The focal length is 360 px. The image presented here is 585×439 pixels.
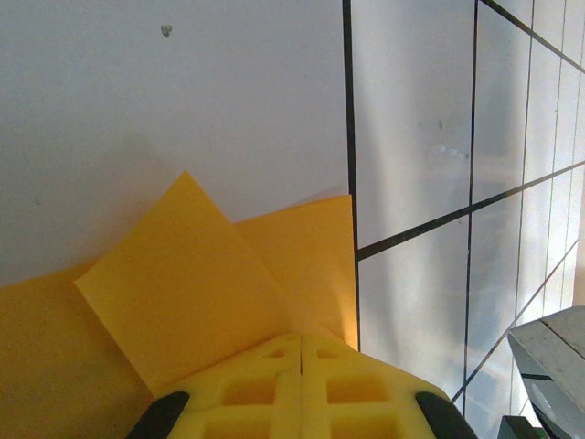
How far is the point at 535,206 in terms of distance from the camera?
281mm

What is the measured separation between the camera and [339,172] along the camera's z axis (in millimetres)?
105

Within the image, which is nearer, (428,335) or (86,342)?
(86,342)

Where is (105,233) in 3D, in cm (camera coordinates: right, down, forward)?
(-3.2, 0.2, 6.2)

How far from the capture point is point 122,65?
0.061 m

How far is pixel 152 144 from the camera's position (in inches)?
2.59

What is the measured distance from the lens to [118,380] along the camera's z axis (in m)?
0.065

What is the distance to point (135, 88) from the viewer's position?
6.3cm

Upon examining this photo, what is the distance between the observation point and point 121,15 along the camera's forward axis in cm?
6.0

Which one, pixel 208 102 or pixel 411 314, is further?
pixel 411 314

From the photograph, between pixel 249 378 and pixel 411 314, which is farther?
pixel 411 314

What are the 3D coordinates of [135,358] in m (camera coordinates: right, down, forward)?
(-0.028, 0.025, 0.065)

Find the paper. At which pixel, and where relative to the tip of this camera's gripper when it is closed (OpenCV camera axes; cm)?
[184,275], offset (-2.2, -2.4, -2.4)

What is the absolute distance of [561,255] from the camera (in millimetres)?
390

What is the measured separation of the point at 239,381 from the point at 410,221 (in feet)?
0.305

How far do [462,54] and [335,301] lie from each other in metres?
0.127

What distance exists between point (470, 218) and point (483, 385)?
0.387 feet

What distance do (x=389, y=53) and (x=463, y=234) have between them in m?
0.101
